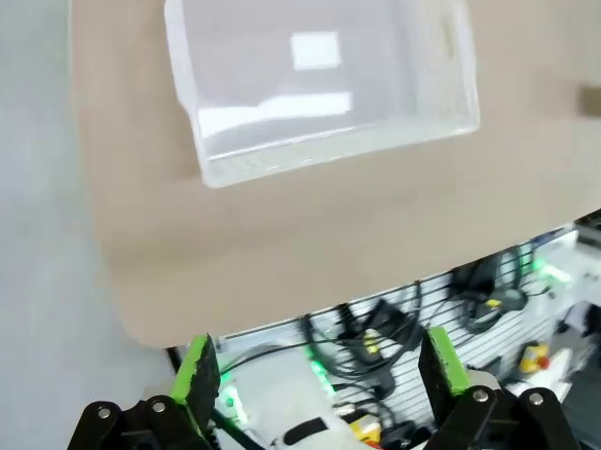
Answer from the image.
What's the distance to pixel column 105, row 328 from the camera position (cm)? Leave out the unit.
115.7
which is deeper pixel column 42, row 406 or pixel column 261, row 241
pixel column 42, row 406
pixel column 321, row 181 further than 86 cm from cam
nope
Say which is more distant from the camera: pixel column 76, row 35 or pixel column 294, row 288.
pixel column 294, row 288
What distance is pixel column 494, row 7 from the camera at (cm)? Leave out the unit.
42.9
